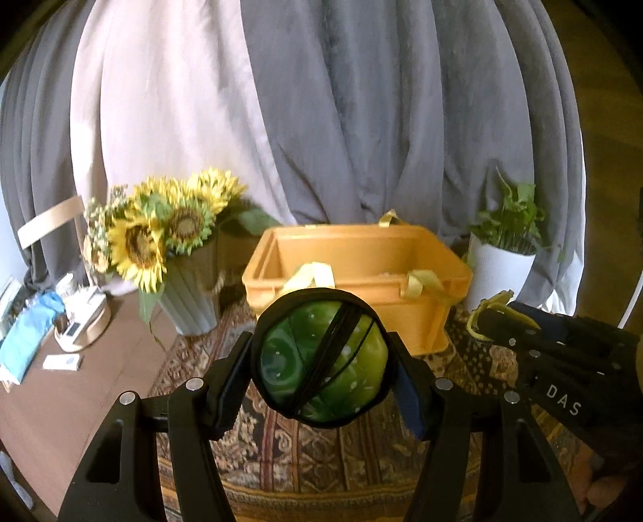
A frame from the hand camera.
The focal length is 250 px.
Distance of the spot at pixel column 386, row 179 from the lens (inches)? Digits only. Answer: 17.2
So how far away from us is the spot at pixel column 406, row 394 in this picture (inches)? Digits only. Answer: 3.1
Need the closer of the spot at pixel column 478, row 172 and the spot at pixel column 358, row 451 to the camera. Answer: spot at pixel column 358, row 451
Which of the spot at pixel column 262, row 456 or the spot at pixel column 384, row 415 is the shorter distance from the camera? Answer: spot at pixel column 262, row 456
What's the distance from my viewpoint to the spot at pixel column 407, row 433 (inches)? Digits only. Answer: 9.4
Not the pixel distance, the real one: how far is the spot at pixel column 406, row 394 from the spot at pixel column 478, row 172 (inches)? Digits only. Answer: 19.3
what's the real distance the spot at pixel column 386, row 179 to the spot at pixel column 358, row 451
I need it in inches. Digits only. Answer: 17.5
